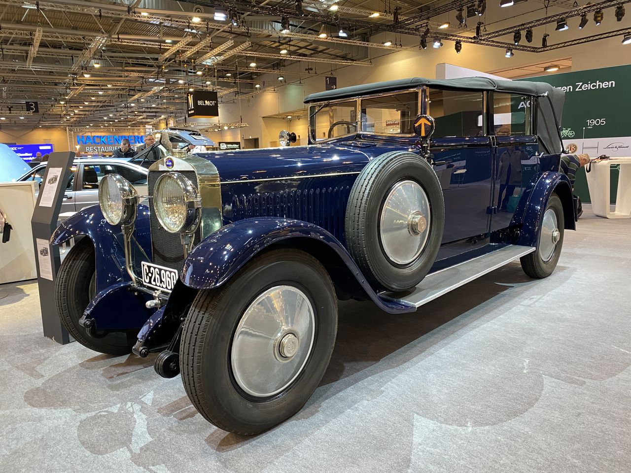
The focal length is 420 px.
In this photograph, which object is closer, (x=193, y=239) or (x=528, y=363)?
(x=193, y=239)

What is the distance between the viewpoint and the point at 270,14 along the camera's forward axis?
1041 centimetres

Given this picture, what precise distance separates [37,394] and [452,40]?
13224 millimetres

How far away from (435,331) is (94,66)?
1635cm

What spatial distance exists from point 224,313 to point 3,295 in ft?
12.6

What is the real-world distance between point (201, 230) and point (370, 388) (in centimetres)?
128

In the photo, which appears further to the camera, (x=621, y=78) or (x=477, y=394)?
(x=621, y=78)

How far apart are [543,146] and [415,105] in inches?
83.7

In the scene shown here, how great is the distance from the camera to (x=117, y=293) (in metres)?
2.48

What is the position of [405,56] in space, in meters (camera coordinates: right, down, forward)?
(3.17, -6.31, 14.88)

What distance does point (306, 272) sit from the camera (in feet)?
6.74

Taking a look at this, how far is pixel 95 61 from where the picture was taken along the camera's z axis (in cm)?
1548

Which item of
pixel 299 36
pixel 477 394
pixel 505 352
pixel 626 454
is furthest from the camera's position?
pixel 299 36

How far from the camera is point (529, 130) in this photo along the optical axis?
430cm

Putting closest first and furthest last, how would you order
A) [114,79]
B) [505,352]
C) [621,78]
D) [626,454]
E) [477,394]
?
[626,454] → [477,394] → [505,352] → [621,78] → [114,79]

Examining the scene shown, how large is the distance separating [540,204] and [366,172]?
235 centimetres

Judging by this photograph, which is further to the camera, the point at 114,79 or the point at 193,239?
the point at 114,79

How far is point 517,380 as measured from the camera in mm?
2430

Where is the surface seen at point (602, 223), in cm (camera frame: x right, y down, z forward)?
(522, -23, 772)

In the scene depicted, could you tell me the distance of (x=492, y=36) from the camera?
39.7 feet

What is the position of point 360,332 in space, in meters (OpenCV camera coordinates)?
(0.34, 0.73, 3.20)

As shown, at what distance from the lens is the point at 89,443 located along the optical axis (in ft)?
6.43

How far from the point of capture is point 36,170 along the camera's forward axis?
6520 millimetres
